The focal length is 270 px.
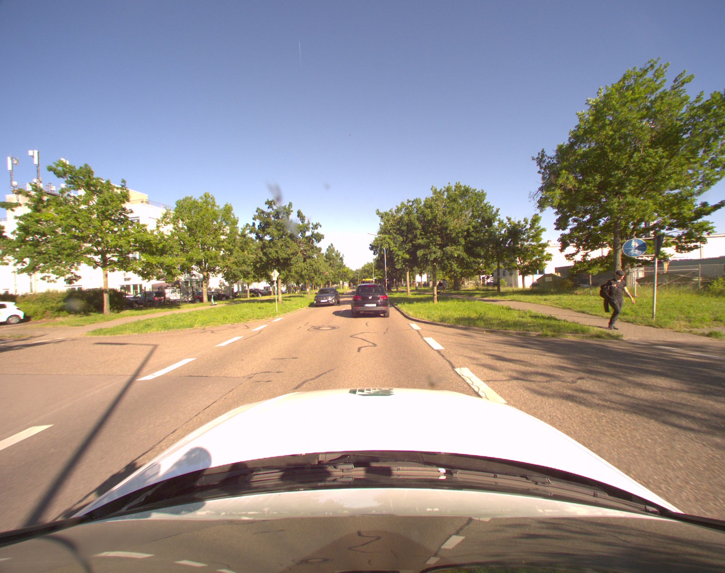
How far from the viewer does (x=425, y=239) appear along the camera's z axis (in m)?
16.4

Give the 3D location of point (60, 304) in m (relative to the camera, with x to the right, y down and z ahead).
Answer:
(-26.30, 1.63, 23.24)

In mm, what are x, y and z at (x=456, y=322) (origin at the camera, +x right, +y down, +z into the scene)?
(3274, 1373, 10043)

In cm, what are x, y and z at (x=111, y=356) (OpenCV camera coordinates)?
(-682, 187, 722)

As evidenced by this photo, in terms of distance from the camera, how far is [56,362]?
6781mm

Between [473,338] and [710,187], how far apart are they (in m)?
11.8

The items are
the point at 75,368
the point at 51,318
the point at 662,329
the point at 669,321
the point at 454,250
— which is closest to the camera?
the point at 75,368

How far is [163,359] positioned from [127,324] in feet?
37.4

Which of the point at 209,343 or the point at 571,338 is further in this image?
the point at 209,343

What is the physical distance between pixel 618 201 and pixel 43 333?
2744cm

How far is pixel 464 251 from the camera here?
18557mm

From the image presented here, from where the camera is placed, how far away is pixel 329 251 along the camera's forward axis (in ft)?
197

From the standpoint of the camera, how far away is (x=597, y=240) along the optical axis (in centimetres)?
1650

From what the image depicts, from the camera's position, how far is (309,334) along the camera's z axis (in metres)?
8.74

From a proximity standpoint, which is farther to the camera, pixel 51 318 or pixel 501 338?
pixel 51 318

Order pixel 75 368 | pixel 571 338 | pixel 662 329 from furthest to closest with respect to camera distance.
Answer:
pixel 662 329 > pixel 571 338 > pixel 75 368

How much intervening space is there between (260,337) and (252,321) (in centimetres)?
576

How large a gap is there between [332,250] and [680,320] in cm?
5595

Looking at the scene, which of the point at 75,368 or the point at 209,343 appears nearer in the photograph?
the point at 75,368

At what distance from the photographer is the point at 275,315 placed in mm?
16012

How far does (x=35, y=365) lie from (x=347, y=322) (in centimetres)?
879

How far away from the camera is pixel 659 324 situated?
853 cm

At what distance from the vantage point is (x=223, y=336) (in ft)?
31.7
